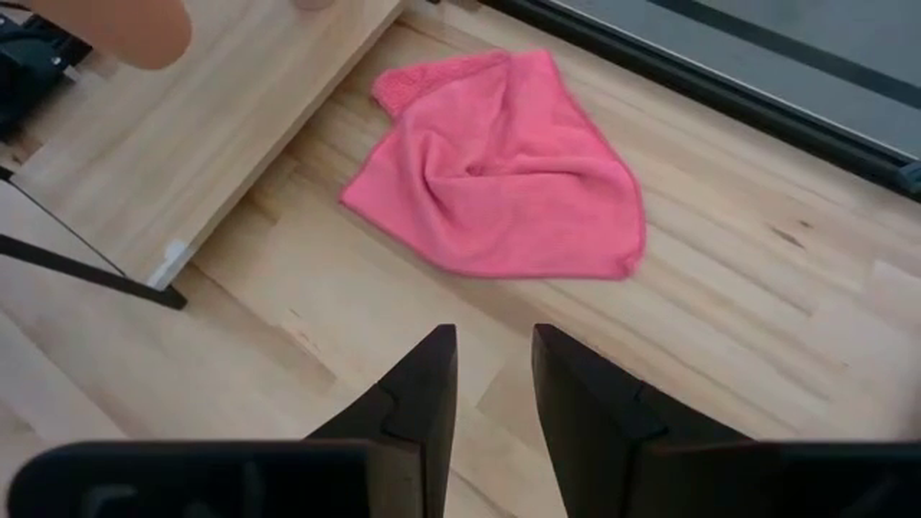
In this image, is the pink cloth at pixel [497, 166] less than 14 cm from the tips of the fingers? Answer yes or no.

No.

